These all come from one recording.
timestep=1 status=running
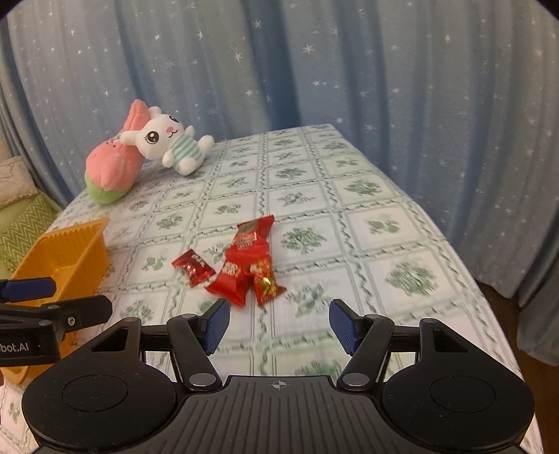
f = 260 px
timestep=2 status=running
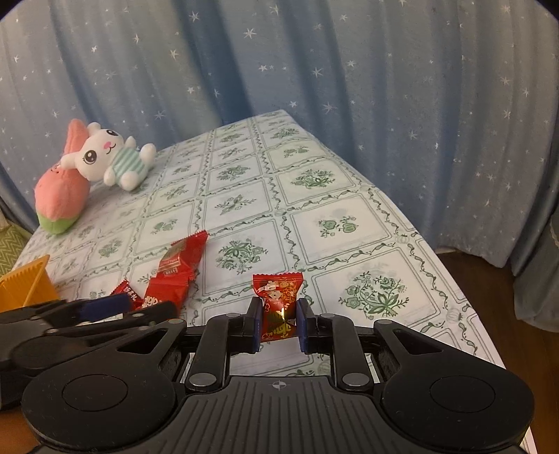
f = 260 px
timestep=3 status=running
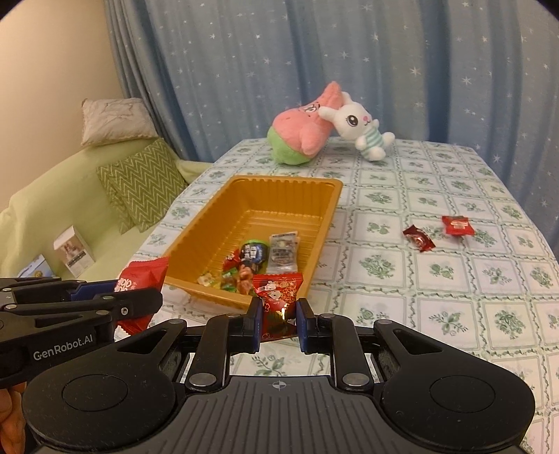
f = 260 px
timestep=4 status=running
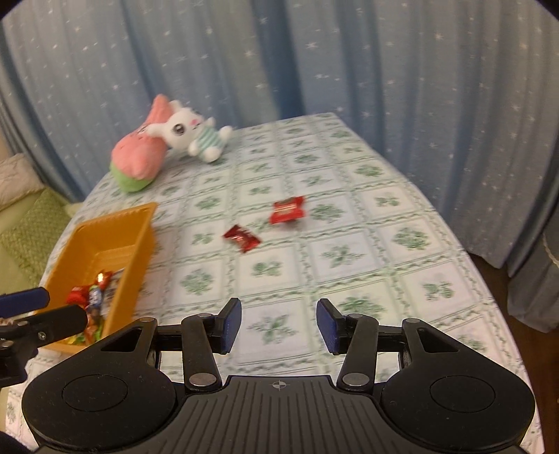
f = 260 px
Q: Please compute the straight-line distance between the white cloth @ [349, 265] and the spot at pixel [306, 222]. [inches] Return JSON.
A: {"estimate_in": 3.9}
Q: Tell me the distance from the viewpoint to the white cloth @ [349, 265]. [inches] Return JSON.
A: {"estimate_in": 12.4}
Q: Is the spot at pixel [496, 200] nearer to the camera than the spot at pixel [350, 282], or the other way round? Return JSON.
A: {"estimate": "spot at pixel [350, 282]"}
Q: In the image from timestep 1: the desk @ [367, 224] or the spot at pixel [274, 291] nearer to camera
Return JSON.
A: {"estimate": "spot at pixel [274, 291]"}
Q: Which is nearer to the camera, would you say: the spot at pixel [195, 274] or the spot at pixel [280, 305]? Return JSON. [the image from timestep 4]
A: {"estimate": "spot at pixel [280, 305]"}
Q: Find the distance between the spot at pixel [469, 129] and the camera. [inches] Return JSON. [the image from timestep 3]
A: {"estimate_in": 24.1}
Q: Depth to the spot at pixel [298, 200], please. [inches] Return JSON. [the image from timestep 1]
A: {"estimate_in": 14.3}
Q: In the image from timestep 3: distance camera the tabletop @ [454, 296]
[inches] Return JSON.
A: {"estimate_in": 11.1}
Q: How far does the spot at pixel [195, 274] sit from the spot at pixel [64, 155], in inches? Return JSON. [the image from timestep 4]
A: {"estimate_in": 50.2}
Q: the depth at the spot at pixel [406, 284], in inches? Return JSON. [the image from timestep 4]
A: {"estimate_in": 11.0}
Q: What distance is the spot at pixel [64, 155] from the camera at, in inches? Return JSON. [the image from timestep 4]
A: {"estimate_in": 38.0}
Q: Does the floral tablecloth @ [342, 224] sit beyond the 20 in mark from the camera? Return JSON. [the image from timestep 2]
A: {"estimate": false}
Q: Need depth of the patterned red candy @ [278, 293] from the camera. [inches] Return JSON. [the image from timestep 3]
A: {"estimate_in": 5.6}
